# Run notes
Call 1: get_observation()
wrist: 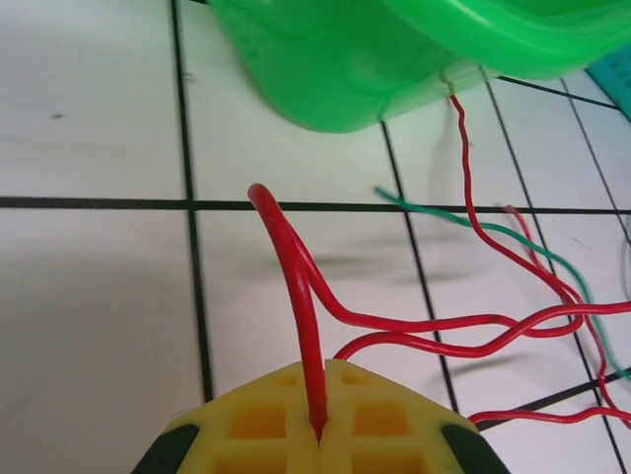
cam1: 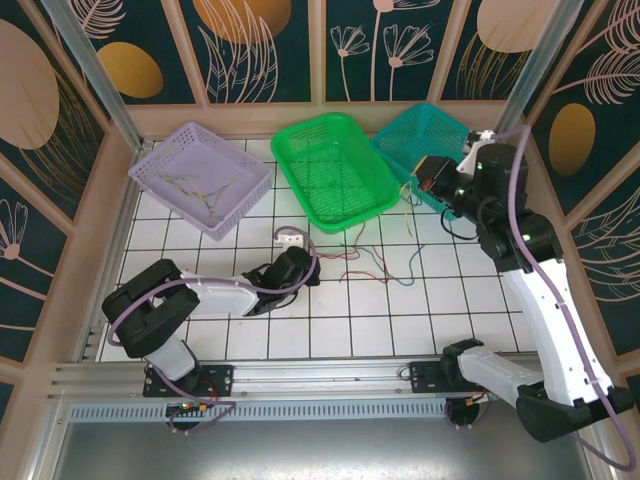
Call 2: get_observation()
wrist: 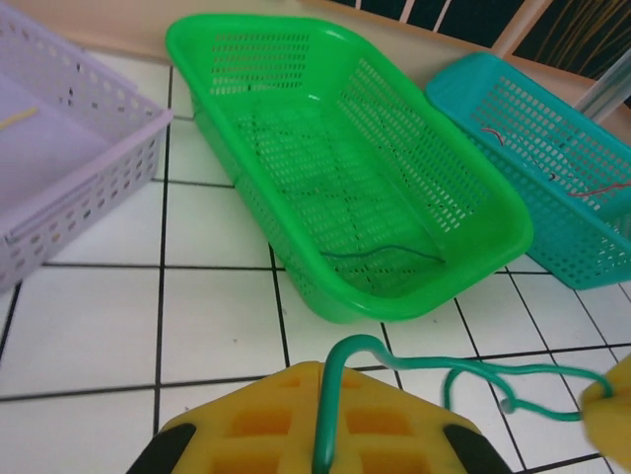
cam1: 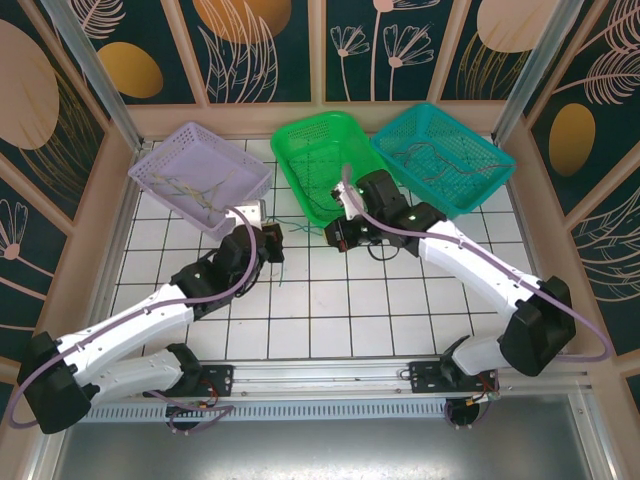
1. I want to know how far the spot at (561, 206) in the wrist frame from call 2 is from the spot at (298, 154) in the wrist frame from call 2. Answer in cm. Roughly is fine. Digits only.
30
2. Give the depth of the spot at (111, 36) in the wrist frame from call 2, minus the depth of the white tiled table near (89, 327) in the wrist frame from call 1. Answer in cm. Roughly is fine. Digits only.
37
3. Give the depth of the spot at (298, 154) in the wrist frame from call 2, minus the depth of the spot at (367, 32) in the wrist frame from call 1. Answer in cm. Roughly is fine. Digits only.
36
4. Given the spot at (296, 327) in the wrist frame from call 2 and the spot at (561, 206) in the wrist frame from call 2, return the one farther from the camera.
spot at (561, 206) in the wrist frame from call 2
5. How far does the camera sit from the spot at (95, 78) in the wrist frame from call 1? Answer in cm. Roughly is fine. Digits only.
14
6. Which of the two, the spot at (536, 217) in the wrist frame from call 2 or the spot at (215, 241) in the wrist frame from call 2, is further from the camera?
spot at (536, 217) in the wrist frame from call 2
